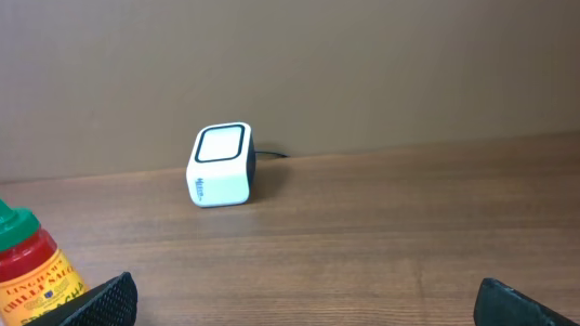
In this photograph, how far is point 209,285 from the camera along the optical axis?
37.6 centimetres

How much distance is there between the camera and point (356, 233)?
0.415 m

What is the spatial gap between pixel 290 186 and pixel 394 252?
0.215m

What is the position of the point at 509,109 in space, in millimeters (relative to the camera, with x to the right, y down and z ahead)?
(364, -88, 563)

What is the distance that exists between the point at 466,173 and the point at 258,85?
35.9 centimetres

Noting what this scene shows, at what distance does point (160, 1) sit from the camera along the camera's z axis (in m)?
0.561

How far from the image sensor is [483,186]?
45.9 cm

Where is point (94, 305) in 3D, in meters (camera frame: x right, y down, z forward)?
(-0.043, 0.032, 0.079)

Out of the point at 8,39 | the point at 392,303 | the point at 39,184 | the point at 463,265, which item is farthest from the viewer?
the point at 39,184

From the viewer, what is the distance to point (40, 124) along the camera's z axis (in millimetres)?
687

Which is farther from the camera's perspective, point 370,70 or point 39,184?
point 39,184

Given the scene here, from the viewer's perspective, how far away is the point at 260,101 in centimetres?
61.3

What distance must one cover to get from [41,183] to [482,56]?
0.847 m

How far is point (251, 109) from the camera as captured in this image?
62.1cm

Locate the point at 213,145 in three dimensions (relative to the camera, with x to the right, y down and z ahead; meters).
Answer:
(-0.116, -0.026, 0.544)

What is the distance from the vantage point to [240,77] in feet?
1.961

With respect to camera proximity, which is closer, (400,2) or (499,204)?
(499,204)

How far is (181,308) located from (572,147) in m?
0.593

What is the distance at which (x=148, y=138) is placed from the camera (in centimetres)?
67.2

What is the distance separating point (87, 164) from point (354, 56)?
1.828 ft

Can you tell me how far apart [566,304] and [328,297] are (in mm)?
202

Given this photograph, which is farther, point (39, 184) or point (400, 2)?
point (39, 184)

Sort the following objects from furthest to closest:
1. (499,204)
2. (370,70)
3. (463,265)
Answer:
(370,70)
(499,204)
(463,265)
